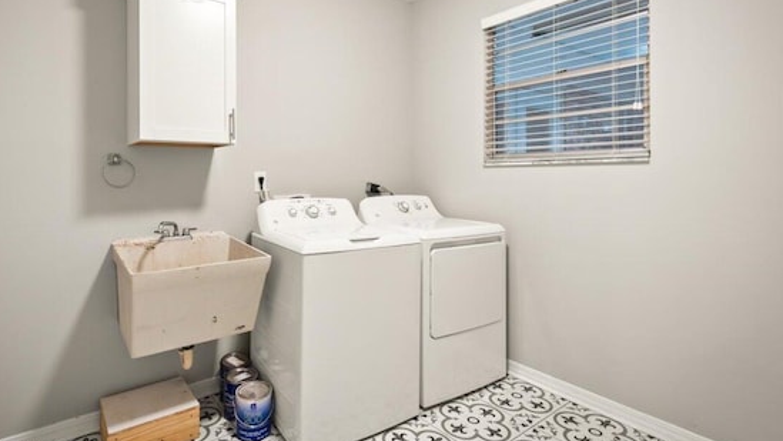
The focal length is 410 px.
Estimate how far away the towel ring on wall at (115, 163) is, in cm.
201.4
